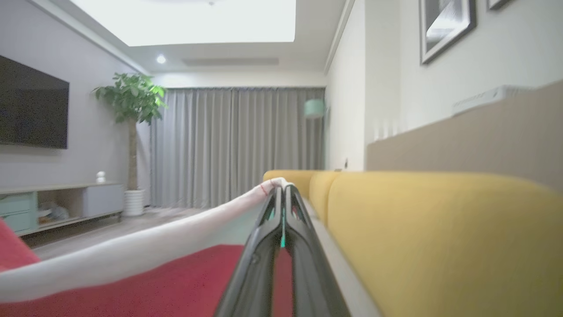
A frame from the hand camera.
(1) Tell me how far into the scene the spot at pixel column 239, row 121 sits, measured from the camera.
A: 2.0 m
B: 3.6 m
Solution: B: 3.6 m
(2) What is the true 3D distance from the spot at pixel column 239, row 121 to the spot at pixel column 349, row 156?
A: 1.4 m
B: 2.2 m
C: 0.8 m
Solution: B: 2.2 m
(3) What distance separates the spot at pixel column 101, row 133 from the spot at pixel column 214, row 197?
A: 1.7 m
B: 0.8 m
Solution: A: 1.7 m
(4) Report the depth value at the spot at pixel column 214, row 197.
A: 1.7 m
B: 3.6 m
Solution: B: 3.6 m
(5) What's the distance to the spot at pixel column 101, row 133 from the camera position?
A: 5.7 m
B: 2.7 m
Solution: B: 2.7 m
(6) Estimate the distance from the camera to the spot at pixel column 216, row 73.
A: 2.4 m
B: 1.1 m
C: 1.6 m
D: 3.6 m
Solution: D: 3.6 m
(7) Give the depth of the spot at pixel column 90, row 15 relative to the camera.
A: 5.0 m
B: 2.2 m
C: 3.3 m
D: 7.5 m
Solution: B: 2.2 m
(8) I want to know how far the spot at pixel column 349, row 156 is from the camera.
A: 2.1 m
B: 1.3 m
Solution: A: 2.1 m
